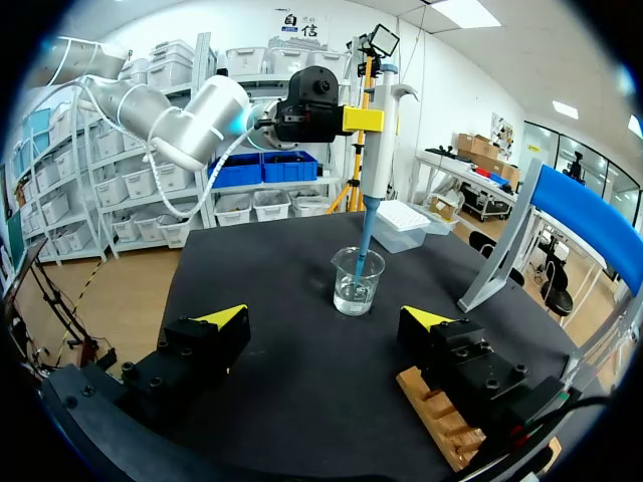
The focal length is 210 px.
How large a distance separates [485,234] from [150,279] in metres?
3.662

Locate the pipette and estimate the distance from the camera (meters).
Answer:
(379, 159), 0.200 meters

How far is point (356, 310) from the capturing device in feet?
0.938

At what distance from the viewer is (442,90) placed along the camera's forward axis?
83.77 inches

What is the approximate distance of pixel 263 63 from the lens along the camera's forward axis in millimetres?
1210

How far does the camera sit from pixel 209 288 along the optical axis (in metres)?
0.310

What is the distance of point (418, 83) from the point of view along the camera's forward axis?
1.999 meters

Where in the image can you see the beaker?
[357, 282]

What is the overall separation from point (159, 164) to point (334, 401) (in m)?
2.259

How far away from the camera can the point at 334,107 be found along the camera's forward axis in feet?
0.815

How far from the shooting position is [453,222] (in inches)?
75.55

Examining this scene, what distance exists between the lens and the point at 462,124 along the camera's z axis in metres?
2.498

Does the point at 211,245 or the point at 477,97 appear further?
the point at 477,97

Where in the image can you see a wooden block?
(442,423)

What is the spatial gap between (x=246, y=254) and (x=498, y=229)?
3405mm

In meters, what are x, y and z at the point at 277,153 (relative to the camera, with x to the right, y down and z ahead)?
(-0.463, -0.785, 1.903)

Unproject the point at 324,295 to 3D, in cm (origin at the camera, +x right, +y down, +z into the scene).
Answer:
(-0.3, 9.7, 32.6)

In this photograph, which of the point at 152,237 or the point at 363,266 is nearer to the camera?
the point at 363,266

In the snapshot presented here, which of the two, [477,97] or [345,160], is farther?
[477,97]

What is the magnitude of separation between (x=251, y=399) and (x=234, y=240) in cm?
34.2
